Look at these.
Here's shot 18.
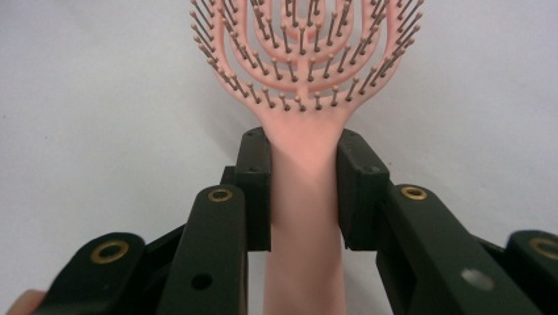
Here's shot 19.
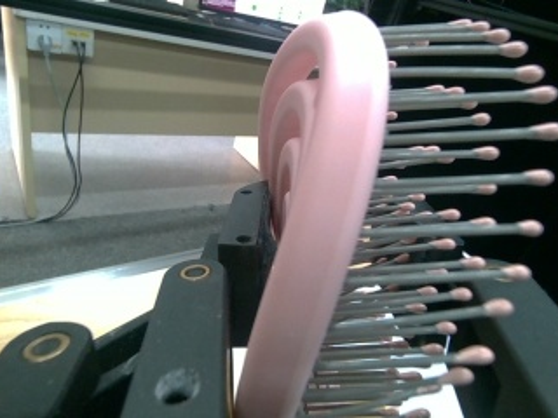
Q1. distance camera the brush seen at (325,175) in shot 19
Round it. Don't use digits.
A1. Five centimetres.

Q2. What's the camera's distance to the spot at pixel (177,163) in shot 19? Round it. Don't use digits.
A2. Two hundred three centimetres.

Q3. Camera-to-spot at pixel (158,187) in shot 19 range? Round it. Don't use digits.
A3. One hundred seventy-nine centimetres.

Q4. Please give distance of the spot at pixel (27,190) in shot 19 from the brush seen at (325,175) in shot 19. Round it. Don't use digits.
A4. One hundred sixty-four centimetres.

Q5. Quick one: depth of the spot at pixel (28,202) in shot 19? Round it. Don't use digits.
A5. One hundred forty-one centimetres.

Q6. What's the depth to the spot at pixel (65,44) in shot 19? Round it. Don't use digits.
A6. One hundred fourteen centimetres.

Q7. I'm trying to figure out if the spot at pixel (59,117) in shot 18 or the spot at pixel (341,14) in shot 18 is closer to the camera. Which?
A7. The spot at pixel (341,14) in shot 18.

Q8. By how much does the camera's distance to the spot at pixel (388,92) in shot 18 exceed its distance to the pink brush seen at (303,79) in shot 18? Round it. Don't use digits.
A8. Five centimetres.

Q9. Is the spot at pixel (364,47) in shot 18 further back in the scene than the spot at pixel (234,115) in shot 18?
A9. No.

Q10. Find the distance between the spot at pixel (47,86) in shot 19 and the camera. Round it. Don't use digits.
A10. One hundred nineteen centimetres.

